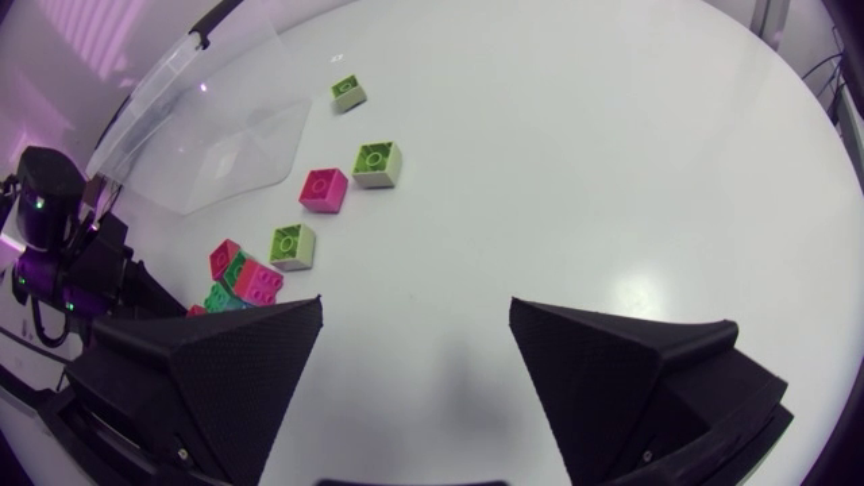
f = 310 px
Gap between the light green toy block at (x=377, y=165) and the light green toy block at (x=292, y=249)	0.053m
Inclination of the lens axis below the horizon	62 degrees
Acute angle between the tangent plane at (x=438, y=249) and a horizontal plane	0 degrees
